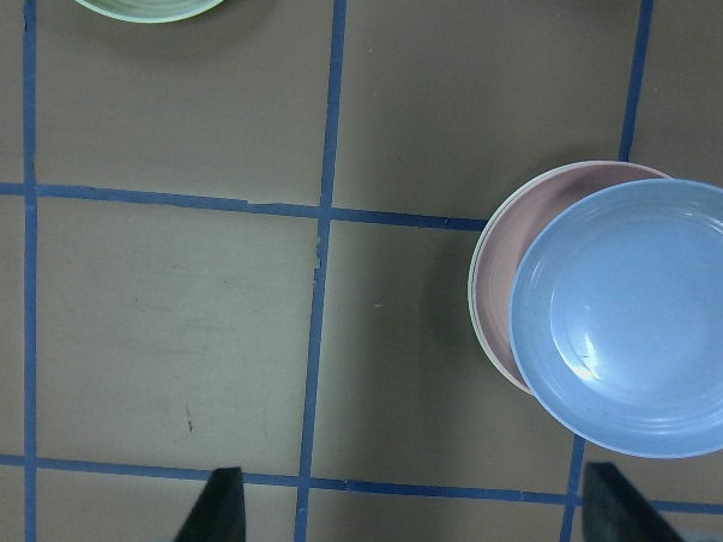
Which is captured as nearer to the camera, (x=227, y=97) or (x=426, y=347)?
(x=227, y=97)

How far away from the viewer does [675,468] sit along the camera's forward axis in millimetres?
502

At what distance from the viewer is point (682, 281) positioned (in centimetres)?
45.2

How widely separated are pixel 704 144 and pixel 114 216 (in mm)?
493

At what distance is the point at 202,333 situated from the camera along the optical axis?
47.7 centimetres

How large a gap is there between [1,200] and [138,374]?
181 millimetres

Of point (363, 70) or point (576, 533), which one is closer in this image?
point (363, 70)

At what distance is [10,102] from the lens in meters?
0.449

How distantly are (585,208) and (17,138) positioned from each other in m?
0.453

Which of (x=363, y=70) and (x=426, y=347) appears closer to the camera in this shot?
(x=363, y=70)

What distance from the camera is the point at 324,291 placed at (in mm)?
474

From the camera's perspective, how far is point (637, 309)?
46.1 cm

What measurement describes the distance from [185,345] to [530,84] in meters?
0.361

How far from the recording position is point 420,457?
1.621ft

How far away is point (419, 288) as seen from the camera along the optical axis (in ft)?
1.557

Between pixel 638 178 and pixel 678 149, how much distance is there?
0.191 feet

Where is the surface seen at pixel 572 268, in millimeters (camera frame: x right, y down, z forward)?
(174, -2, 457)

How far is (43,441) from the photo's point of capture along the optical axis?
48.9 centimetres

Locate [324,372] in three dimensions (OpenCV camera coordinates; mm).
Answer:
(-32, 88, 483)

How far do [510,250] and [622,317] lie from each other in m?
0.112

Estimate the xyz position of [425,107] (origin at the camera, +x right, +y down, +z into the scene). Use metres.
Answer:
(0.052, -0.133, 0.454)
